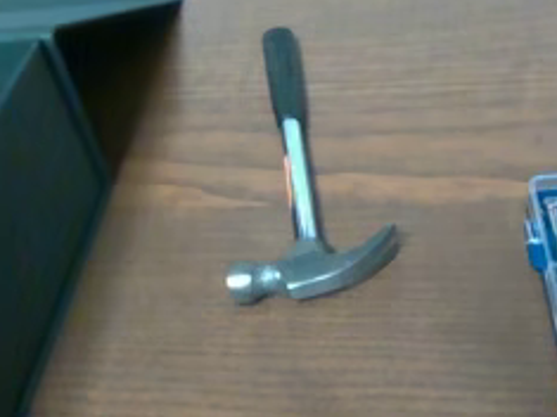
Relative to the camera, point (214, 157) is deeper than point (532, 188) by 7 cm.
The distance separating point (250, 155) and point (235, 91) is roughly 5 cm.
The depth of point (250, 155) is 35 cm.
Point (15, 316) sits 27 cm from the camera.
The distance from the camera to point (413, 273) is 29 cm.
